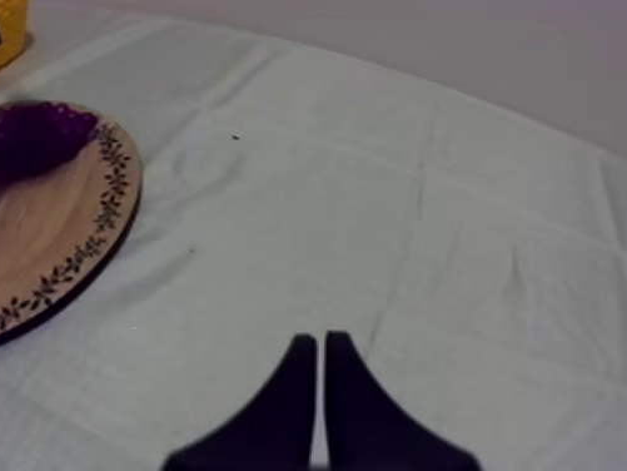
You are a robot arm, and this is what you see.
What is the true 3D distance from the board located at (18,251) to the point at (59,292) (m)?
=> 0.057
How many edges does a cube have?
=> A cube has 12 edges.
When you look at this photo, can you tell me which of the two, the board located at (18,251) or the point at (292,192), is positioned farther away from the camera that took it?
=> point at (292,192)
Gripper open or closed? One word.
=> Closed
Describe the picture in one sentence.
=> A dark two-fingered gripper is above a pale, wrinkled cloth, with a round wooden board holding something dark purple at the left and part of a yellow object in the corner.
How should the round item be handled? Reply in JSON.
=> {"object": "round wooden board", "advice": "Clear what is on it first, then grip it by the rim and keep it level."}
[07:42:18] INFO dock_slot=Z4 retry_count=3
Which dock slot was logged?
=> The logged dock slot is Z4.
